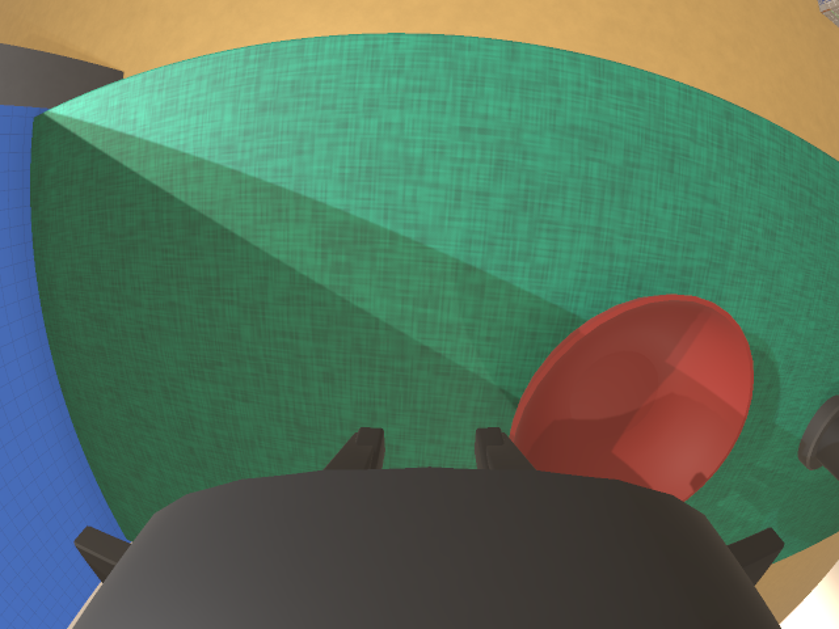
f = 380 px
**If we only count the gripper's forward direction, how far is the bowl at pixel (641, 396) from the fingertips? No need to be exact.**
Approx. 0.13 m.

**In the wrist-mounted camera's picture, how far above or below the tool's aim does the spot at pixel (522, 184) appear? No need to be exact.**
Up 0.07 m.

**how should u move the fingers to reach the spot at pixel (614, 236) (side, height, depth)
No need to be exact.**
Right 0.11 m, up 0.05 m and forward 0.14 m.

